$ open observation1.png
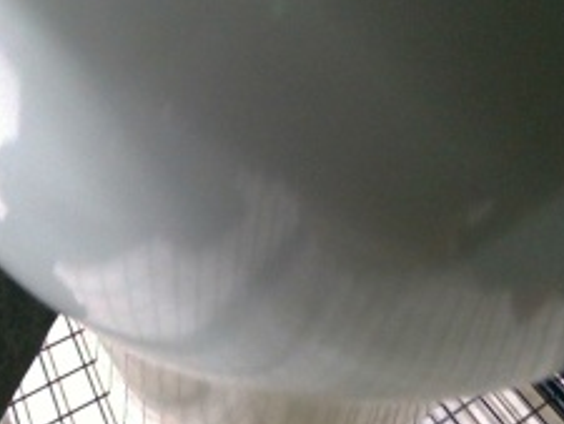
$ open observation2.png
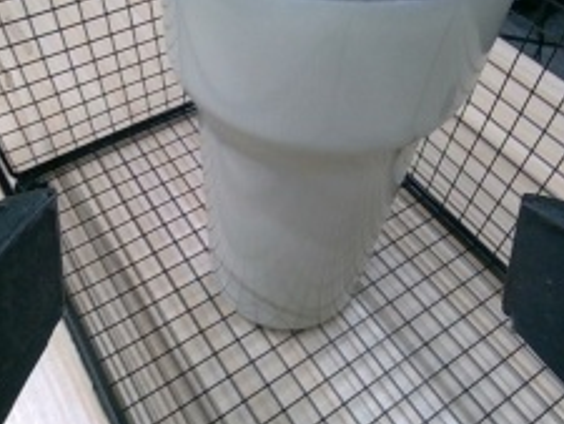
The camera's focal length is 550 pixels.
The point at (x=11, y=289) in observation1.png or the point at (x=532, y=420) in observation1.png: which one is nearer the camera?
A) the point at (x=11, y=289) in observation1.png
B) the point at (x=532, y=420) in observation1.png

A) the point at (x=11, y=289) in observation1.png

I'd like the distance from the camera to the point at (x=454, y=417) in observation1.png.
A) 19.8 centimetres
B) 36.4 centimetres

A) 19.8 centimetres

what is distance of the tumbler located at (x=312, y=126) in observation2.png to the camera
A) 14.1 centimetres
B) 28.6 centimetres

A) 14.1 centimetres

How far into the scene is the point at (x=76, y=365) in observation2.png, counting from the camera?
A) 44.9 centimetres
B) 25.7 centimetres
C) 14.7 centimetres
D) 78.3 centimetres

B) 25.7 centimetres

